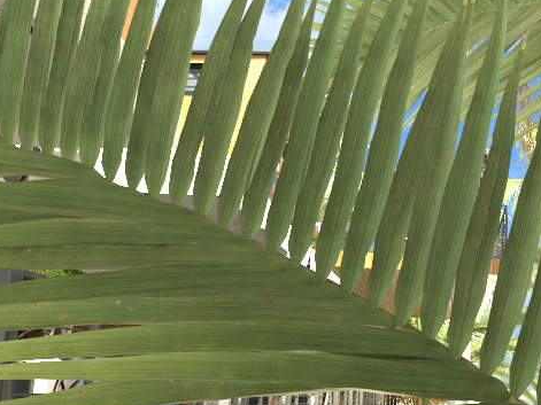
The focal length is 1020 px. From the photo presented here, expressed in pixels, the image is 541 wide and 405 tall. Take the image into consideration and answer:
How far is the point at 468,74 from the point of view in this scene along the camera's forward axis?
1.63 metres

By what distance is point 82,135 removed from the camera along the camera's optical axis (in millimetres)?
660

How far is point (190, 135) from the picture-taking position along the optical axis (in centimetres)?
66

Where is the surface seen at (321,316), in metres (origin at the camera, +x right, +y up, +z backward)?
(0.03, -0.06, -0.52)

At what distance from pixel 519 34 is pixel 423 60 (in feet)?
0.67

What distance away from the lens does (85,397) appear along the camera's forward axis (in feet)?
1.27

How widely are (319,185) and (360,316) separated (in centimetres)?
11

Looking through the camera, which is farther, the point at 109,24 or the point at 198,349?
the point at 109,24

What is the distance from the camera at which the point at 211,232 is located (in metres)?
0.56

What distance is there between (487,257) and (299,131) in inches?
5.7

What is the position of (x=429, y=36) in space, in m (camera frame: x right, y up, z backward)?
(0.28, 0.29, -1.81)

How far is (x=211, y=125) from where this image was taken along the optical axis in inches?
26.0

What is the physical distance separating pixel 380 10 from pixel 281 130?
4.36 ft

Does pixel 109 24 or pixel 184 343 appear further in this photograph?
pixel 109 24

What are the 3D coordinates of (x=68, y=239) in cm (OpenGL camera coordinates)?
(-10, -2, -50)

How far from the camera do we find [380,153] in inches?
24.6

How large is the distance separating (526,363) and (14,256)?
0.87 ft

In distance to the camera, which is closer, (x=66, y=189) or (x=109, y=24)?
(x=66, y=189)

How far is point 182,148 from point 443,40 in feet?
3.93

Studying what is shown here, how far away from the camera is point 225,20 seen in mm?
745

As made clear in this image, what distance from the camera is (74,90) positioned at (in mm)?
689

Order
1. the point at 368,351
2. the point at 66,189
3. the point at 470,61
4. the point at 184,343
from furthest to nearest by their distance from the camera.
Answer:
1. the point at 470,61
2. the point at 66,189
3. the point at 368,351
4. the point at 184,343

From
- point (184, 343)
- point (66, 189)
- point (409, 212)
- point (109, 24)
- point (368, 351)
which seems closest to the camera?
point (184, 343)
